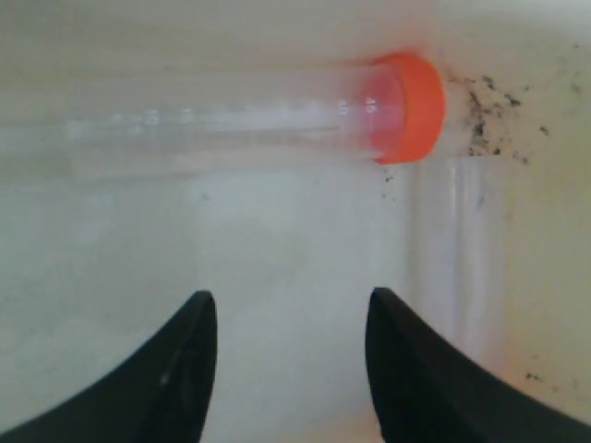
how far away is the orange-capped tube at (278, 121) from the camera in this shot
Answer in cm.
roughly 14.6cm
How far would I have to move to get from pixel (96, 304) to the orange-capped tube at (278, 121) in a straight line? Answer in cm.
roughly 7.9cm
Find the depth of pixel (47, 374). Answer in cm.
roughly 13.6cm
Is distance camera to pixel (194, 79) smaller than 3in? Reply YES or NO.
NO
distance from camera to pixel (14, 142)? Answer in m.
roughly 0.128m
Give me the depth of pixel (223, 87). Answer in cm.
roughly 14.2cm
